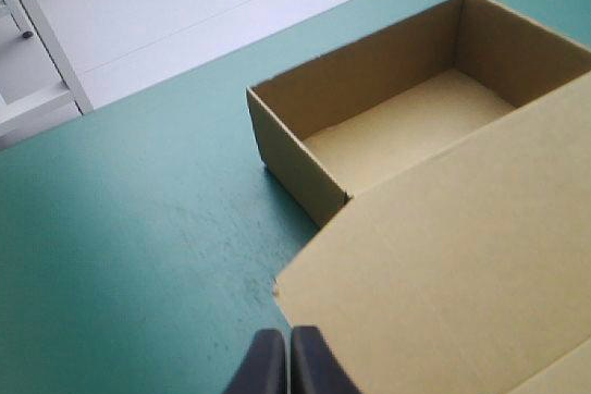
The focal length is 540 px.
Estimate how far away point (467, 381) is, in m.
0.36
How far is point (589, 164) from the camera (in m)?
0.41
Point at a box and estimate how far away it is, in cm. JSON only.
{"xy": [376, 106], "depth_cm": 65.8}
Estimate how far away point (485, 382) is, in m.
0.36
